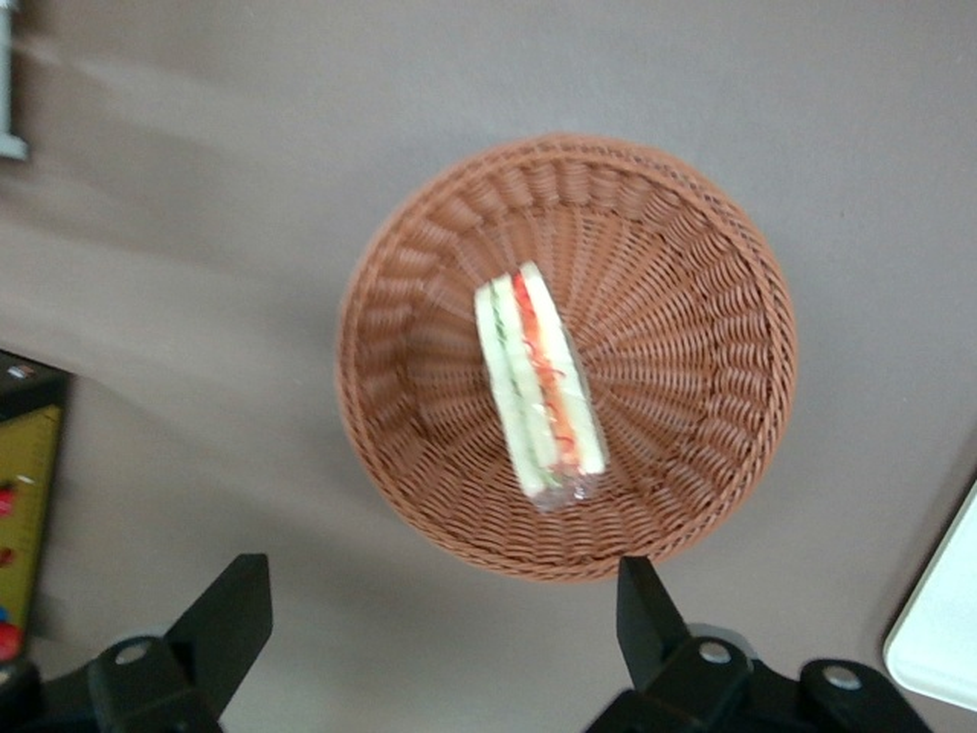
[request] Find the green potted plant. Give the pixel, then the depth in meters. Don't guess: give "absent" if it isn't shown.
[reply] absent
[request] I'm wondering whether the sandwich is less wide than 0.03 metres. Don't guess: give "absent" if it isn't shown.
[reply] Nope.
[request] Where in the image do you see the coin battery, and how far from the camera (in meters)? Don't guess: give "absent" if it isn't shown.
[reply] absent
